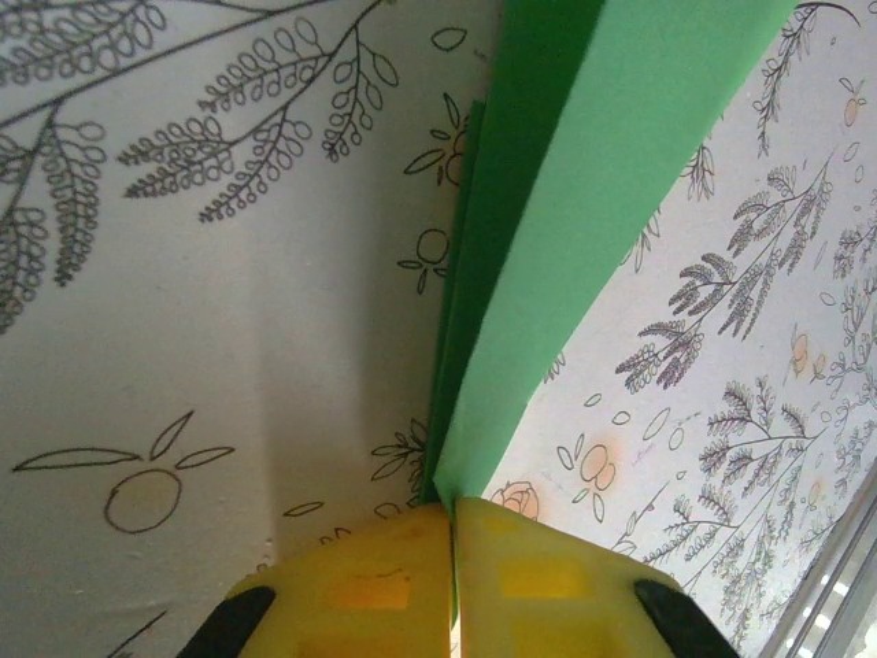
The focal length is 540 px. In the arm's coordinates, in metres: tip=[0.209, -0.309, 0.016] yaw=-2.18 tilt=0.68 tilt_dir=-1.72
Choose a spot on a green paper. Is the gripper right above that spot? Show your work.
Green paper: at (665, 65)
Going straight down, the gripper lands at: (447, 521)
Offset right in the picture ~ 0.035 m
Offset up in the picture ~ 0.078 m
Picture right, in the arm's axes = (cos(yaw), sin(yaw)) = (cos(-2.18), sin(-2.18)) = (-0.572, -0.820)
Picture up, in the arm's axes = (-sin(yaw), cos(yaw)) = (0.820, -0.572)
Move = offset right * picture right + offset up * picture up = 0.035 * (-0.572, -0.820) + 0.078 * (0.820, -0.572) = (0.044, -0.073) m
Goal = tip + move = (0.209, -0.309) + (0.044, -0.073) = (0.253, -0.382) m
Distance to move = sqrt(0.044**2 + (-0.073)**2) = 0.085 m
Lined up (within 0.02 m)? 0.085 >= 0.02, so no
